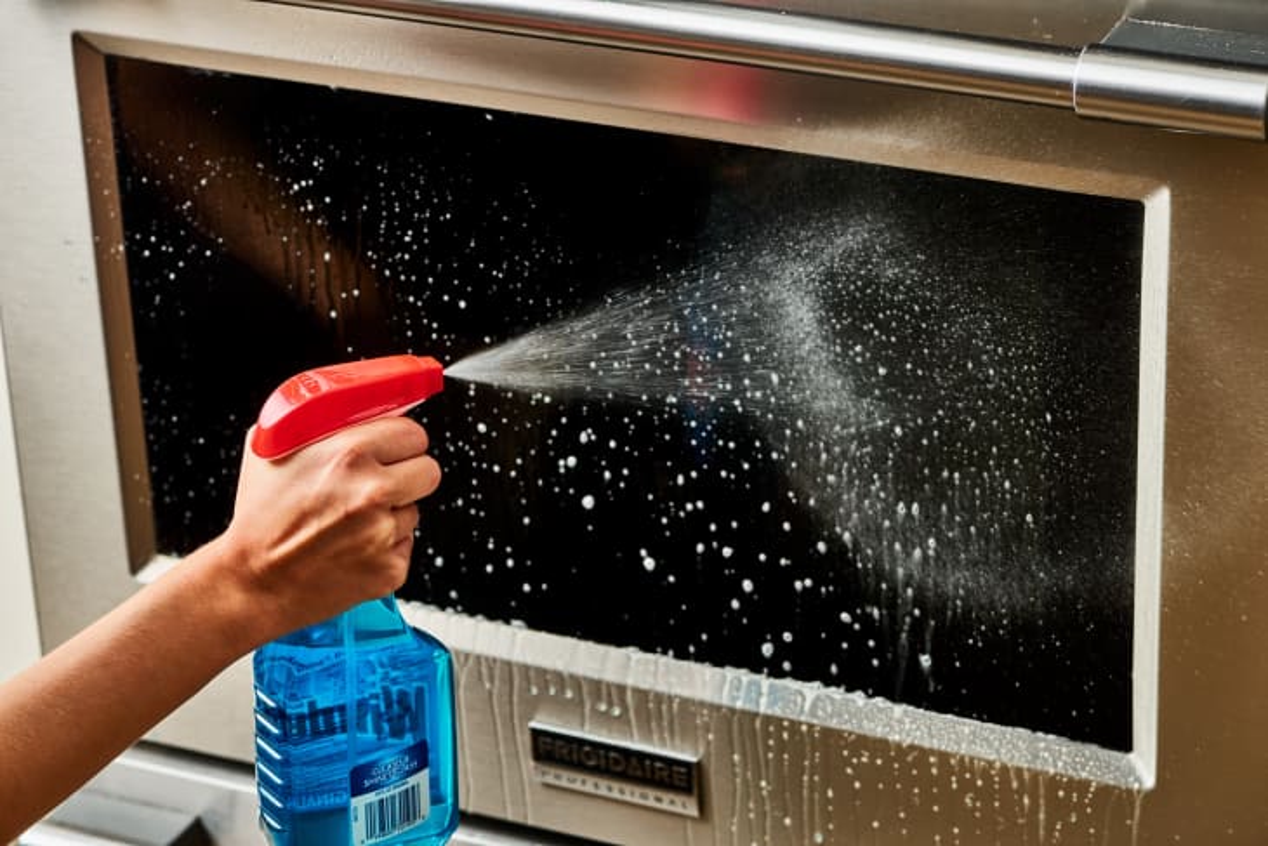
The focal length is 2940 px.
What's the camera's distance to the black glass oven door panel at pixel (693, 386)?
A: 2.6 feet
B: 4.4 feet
B
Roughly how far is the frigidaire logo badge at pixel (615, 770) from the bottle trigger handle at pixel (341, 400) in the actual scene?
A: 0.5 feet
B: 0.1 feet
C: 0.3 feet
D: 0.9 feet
D
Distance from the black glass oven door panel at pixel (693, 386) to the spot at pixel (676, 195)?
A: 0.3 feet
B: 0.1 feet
A
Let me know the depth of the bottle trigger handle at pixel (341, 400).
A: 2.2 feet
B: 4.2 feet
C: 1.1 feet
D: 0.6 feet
B
